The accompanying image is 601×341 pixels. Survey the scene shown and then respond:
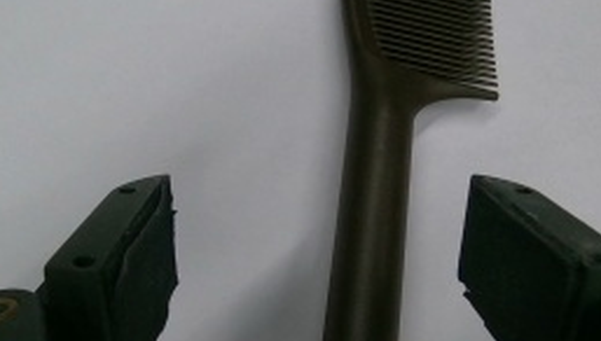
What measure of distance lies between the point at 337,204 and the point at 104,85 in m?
0.08

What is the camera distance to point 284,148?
0.15 meters

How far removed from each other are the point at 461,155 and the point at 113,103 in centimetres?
10.8

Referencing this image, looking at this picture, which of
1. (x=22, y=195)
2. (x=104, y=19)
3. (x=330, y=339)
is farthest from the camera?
(x=104, y=19)

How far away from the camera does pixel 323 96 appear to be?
0.531ft

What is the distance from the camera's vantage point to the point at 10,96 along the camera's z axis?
0.15m

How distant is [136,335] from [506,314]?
0.204ft

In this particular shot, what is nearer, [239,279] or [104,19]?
[239,279]

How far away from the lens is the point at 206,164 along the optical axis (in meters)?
0.15

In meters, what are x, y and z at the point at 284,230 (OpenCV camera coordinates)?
(-0.005, 0.017, 0.146)

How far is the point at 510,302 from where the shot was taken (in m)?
0.09

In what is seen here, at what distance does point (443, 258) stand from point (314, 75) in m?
0.07

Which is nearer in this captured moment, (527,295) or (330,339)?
(527,295)

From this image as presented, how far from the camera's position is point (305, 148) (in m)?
0.15

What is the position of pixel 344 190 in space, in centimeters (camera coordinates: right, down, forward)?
(1.2, 0.6, 14.0)

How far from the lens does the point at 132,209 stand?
0.284ft

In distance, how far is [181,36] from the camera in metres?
0.16

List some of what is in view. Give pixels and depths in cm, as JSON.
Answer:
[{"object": "dark comb", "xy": [372, 272], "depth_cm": 12.8}]
